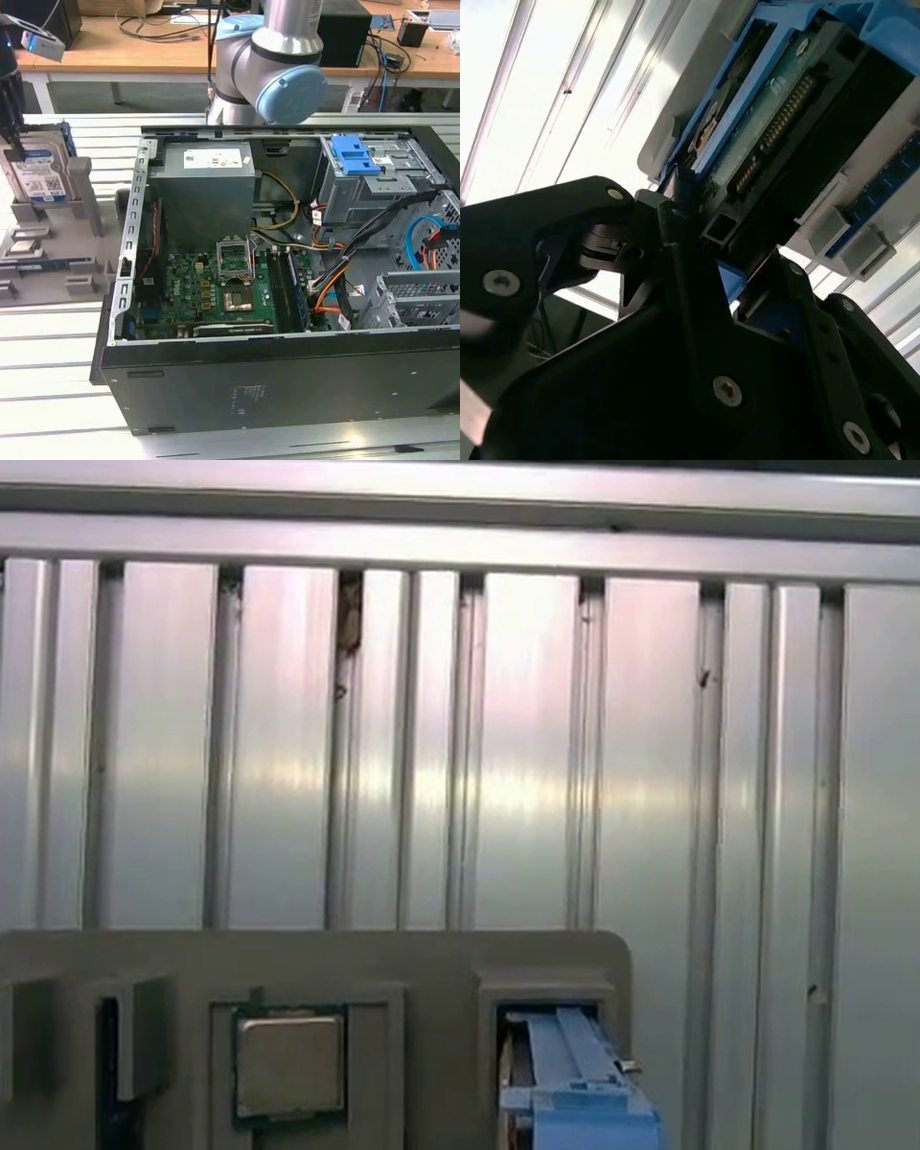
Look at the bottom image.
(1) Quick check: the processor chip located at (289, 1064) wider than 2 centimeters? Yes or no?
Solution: Yes
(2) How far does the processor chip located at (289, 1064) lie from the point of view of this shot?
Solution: Approx. 0.271 meters
